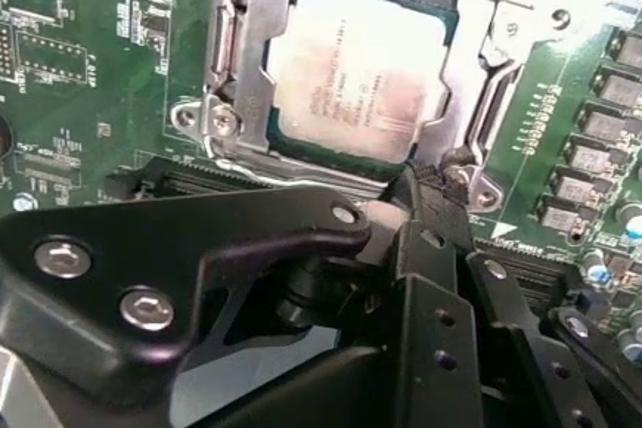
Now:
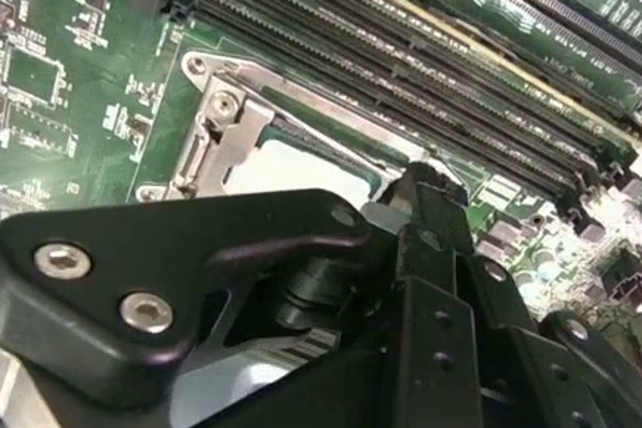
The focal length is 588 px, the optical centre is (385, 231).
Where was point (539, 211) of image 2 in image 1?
out of view
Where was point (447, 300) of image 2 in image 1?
on the gripper
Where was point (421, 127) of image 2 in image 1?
out of view
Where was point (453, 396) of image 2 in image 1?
on the gripper
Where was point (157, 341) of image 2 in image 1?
on the gripper
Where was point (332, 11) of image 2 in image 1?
out of view
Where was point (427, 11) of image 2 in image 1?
out of view
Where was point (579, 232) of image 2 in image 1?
out of view
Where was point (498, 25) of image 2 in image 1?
out of view
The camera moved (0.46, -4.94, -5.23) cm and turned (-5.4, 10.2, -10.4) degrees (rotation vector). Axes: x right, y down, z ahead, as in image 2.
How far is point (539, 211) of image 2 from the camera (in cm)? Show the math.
In image 1: out of view, so can't triangulate
Estimated depth ≈ 20.8 cm
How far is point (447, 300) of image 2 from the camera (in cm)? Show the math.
In image 1: it moves with the camera, so can't triangulate
Estimated depth ≈ 9.7 cm
